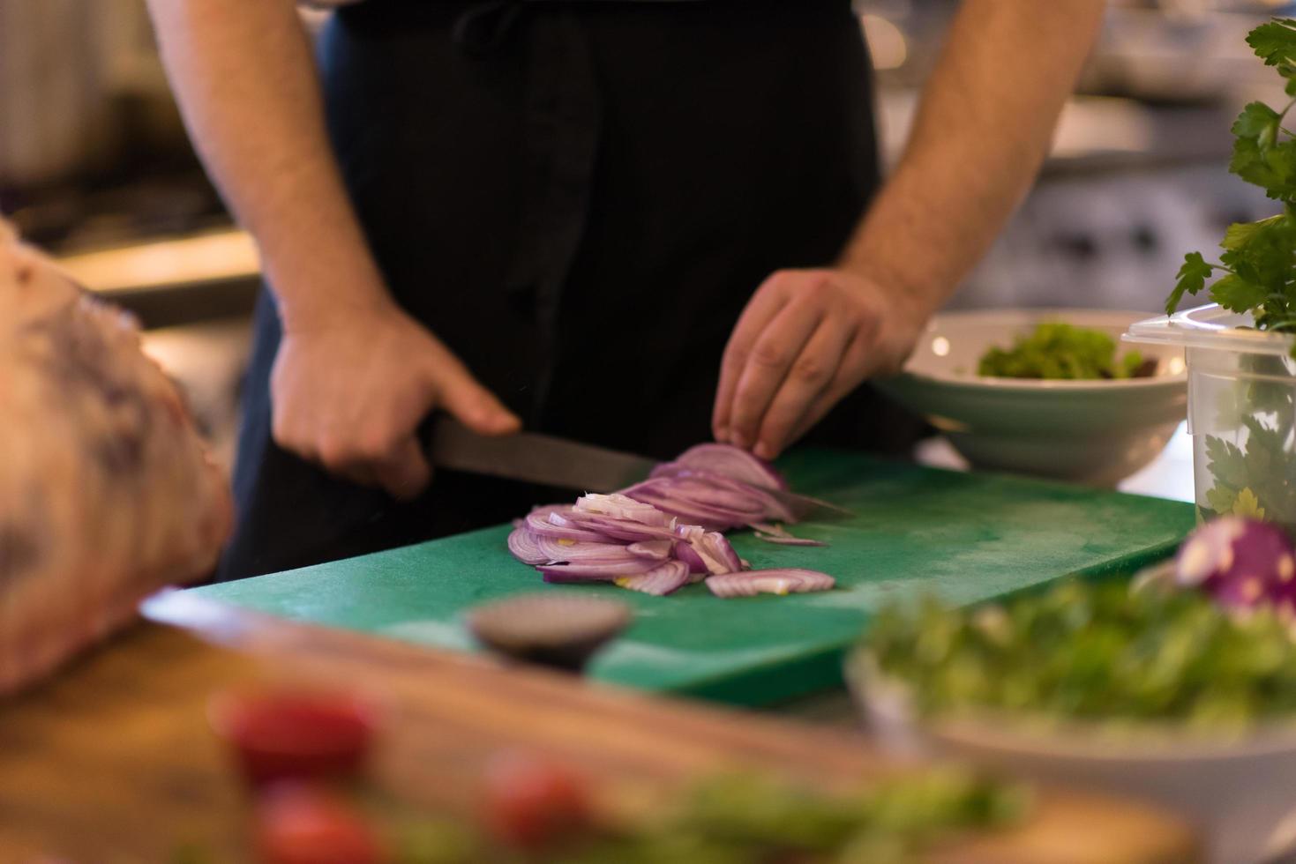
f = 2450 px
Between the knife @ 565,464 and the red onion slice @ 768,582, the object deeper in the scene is the knife.
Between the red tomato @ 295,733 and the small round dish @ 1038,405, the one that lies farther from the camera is the small round dish.
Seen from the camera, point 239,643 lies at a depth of 34.4 inches.
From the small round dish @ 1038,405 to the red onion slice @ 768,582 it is 10.9 inches.
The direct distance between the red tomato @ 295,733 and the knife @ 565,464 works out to 16.9 inches.
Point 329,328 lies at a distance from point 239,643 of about 15.5 inches.
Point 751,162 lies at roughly 52.2 inches from the camera.
